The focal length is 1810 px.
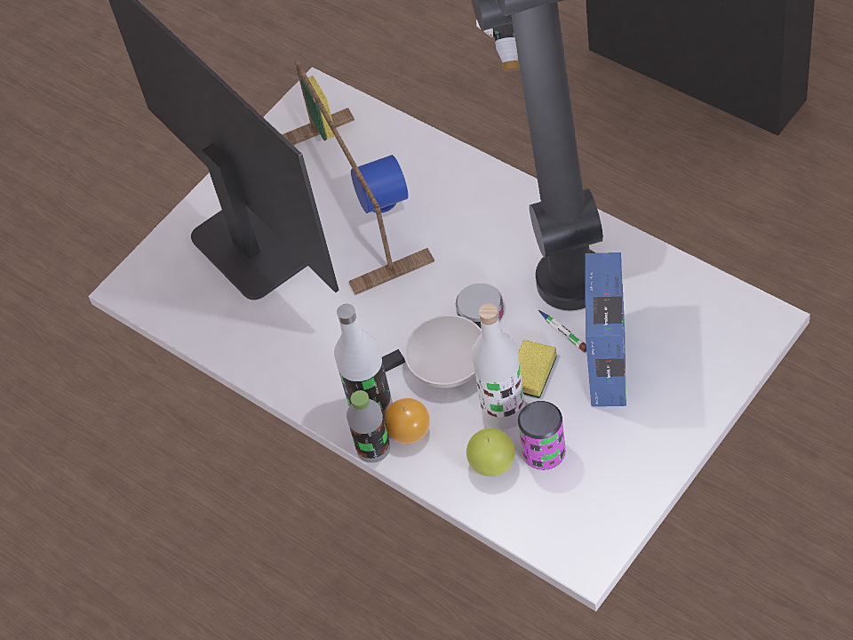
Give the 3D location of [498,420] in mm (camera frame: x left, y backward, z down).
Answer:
(-124, -3092, 171)

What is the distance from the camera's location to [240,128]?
3011 millimetres

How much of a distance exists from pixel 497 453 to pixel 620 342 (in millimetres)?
278

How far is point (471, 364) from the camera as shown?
3.193 m

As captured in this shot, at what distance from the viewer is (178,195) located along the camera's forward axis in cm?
474.4

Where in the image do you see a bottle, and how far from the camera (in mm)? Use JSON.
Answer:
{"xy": [368, 428], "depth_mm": 3018}

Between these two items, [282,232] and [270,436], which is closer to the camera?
[282,232]

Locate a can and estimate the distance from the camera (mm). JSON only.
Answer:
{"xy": [477, 298], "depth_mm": 3239}

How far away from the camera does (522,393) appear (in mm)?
3072

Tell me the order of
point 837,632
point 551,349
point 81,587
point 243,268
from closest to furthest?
point 551,349
point 243,268
point 837,632
point 81,587

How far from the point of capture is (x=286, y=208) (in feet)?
10.078

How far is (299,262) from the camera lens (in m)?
3.364

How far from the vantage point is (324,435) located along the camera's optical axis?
10.344ft

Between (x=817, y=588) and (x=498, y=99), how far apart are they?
1.614 meters

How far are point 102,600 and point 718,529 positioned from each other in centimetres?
138.9

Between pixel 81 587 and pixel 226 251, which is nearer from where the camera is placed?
pixel 226 251

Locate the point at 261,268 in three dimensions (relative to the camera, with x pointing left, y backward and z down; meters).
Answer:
(0.307, -3.366, -0.095)

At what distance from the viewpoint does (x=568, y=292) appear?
3.223m

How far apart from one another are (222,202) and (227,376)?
0.319 m
